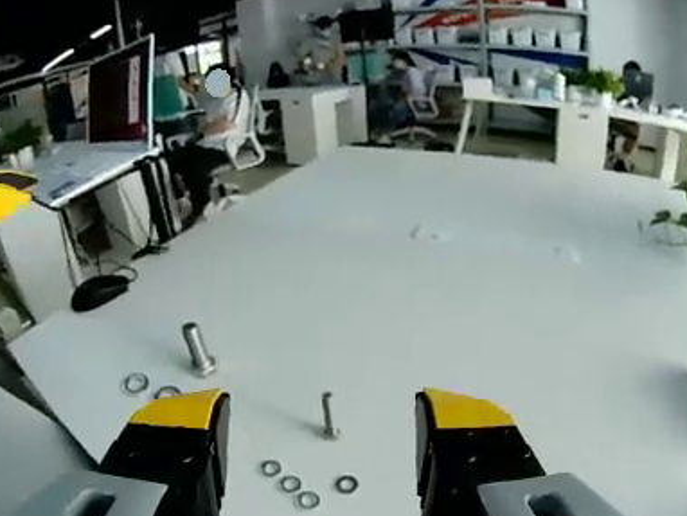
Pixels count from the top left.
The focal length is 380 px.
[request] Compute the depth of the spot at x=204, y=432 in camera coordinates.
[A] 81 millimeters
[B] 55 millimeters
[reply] [A] 81 millimeters
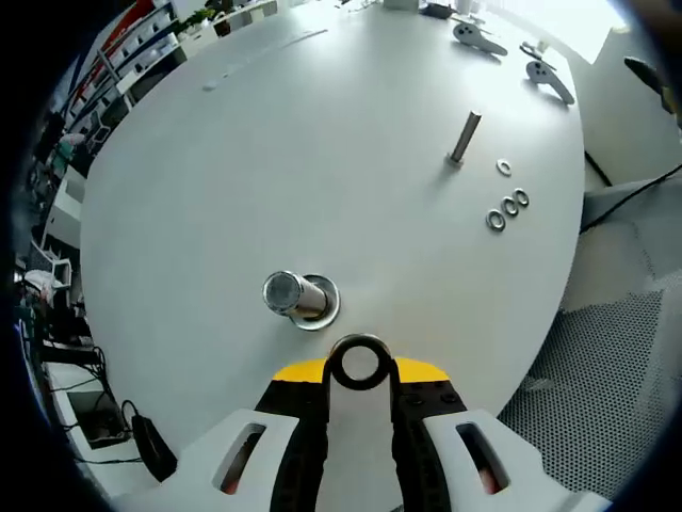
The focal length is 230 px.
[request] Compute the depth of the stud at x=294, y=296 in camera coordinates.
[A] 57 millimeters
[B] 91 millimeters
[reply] [B] 91 millimeters
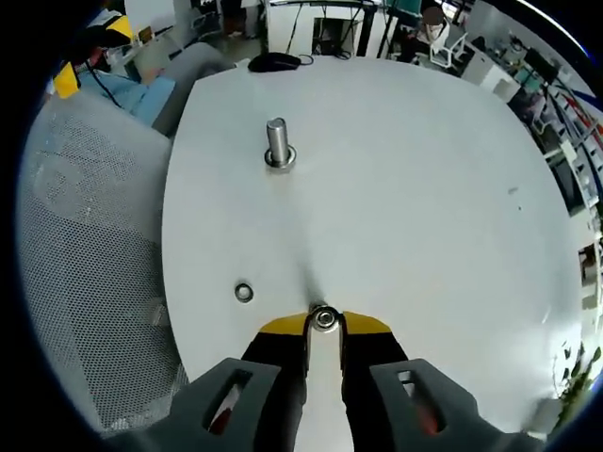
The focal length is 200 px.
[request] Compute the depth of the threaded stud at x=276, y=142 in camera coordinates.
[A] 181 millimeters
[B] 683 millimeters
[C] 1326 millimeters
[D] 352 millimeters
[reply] [A] 181 millimeters
